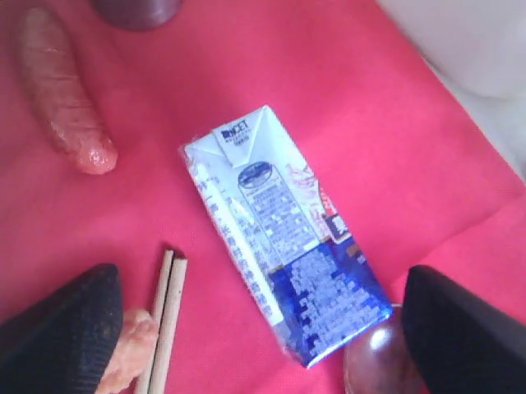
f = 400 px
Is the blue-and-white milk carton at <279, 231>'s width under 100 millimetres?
Yes.
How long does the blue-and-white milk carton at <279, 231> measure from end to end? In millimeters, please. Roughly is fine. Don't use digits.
One hundred three millimetres.
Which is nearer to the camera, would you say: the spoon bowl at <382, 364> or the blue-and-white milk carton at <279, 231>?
The blue-and-white milk carton.
